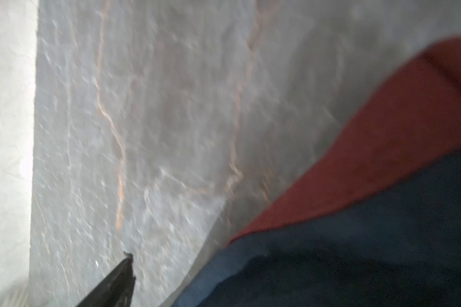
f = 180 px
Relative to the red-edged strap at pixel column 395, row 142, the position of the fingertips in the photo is lower.
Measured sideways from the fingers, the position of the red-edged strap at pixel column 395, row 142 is 6.5 cm right.
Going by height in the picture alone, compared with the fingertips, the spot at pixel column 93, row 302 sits lower.
